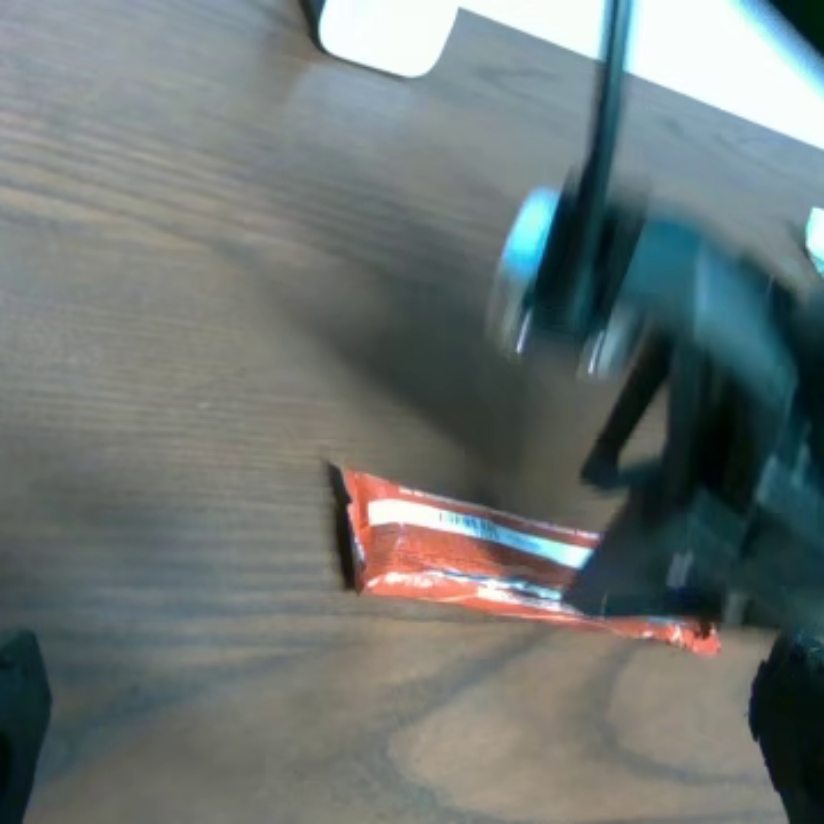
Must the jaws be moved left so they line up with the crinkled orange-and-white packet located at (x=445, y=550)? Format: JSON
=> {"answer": false}
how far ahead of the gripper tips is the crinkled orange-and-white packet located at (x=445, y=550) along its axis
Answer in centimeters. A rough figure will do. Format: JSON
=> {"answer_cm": 17}
